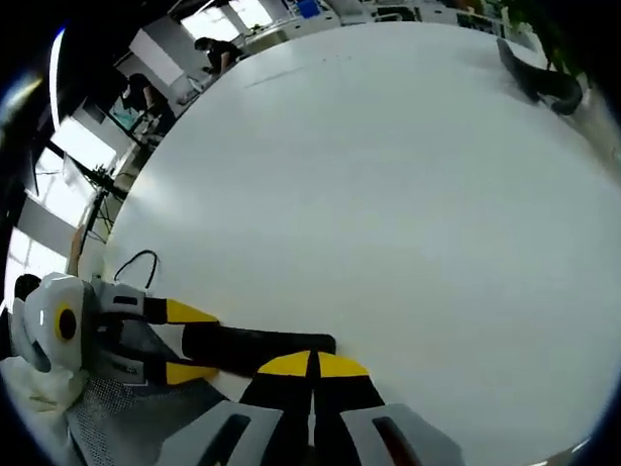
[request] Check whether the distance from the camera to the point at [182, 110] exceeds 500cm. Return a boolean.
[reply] false
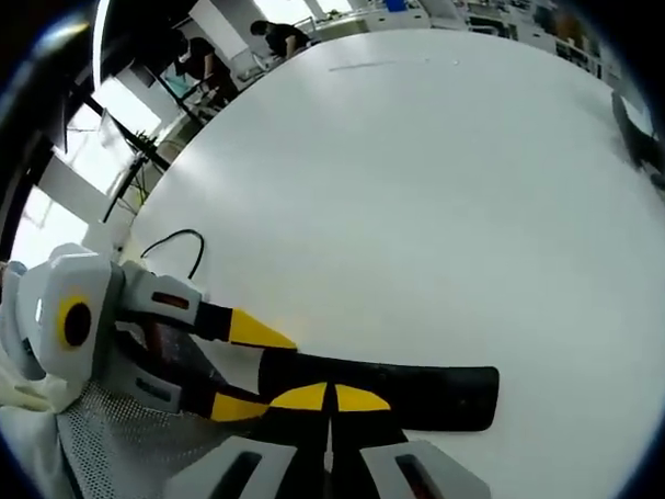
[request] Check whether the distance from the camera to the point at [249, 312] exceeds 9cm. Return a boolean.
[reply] true
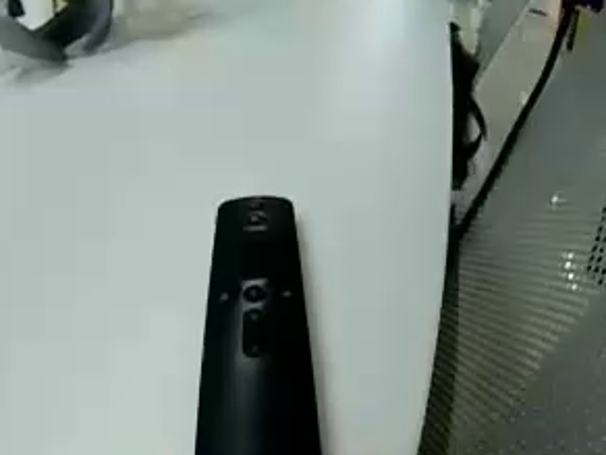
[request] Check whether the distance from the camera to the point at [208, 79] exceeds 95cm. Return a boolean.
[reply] false
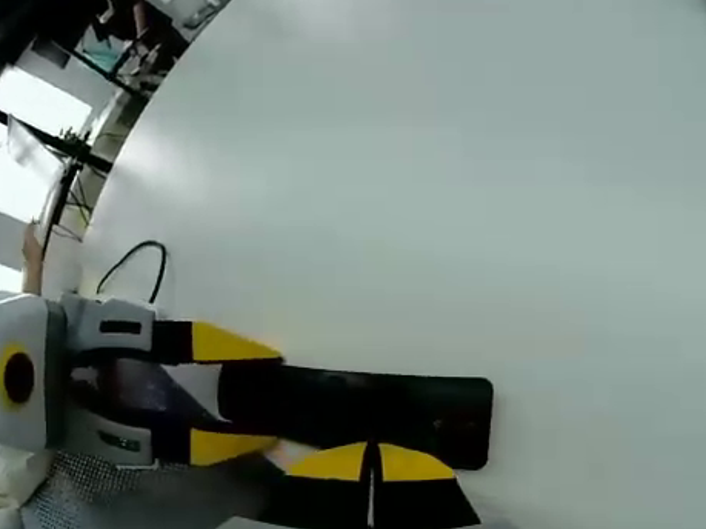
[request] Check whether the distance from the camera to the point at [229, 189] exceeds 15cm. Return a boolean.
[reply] true
